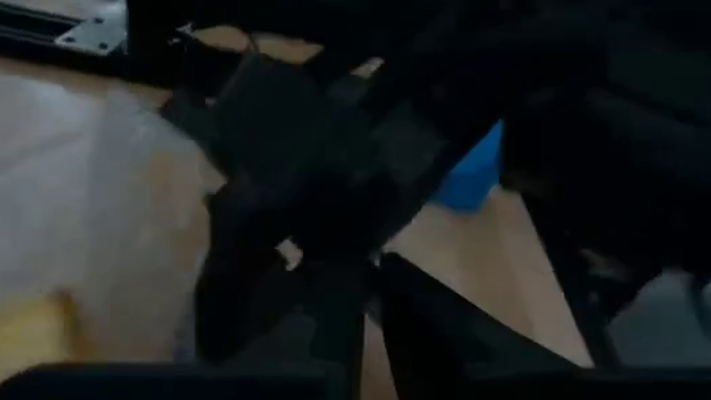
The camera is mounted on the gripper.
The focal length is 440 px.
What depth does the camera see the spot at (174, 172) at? 33.2 centimetres
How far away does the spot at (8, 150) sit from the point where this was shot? 30.6 centimetres
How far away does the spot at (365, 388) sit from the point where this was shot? 23.3 centimetres
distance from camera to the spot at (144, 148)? 34.5 centimetres
